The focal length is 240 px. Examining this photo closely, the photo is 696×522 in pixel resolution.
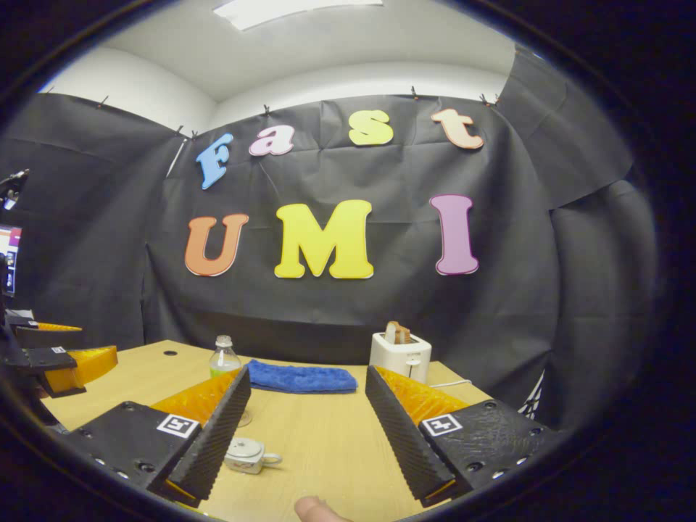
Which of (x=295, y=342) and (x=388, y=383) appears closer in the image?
(x=388, y=383)

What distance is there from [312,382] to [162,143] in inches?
64.09

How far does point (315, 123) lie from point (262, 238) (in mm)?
695

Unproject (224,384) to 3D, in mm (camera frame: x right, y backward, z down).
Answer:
(-66, -100, 79)

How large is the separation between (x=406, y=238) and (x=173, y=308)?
98.9cm

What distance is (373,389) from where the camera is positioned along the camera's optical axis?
0.124m

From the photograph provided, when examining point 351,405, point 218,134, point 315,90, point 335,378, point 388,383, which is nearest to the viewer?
point 388,383

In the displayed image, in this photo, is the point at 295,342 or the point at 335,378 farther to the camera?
the point at 295,342

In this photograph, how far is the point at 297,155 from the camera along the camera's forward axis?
90.0 centimetres

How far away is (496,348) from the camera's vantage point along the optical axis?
613 millimetres

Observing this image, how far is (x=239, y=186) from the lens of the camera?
89.9 centimetres

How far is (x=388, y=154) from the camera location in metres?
0.839

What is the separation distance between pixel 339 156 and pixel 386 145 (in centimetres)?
20.8

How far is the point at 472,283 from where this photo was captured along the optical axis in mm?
664

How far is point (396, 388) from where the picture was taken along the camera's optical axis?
10.9 cm

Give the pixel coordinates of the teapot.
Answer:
(246, 454)

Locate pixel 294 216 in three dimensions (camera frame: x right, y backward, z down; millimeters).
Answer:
(-190, -820, -185)

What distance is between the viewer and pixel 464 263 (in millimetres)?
668
